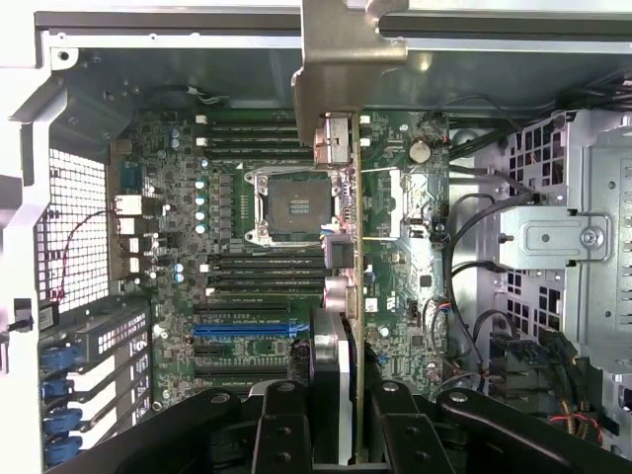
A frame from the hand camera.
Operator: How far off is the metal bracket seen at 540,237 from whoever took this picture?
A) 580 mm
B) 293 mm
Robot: B) 293 mm
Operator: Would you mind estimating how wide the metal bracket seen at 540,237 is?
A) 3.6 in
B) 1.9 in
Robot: B) 1.9 in
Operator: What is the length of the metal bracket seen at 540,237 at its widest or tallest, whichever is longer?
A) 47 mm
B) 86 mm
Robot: B) 86 mm
